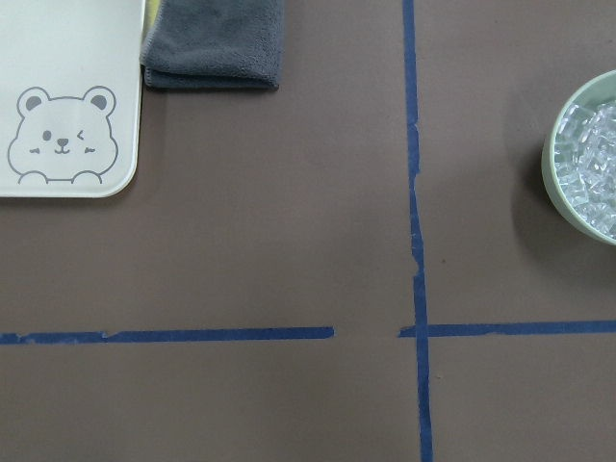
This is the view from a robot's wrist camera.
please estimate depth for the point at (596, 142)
About 34.0 cm.
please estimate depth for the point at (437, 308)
About 36.9 cm.
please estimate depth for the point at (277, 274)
About 38.0 cm.
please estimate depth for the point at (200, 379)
About 37.4 cm.
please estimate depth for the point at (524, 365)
About 36.1 cm.
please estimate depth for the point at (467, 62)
About 38.9 cm.
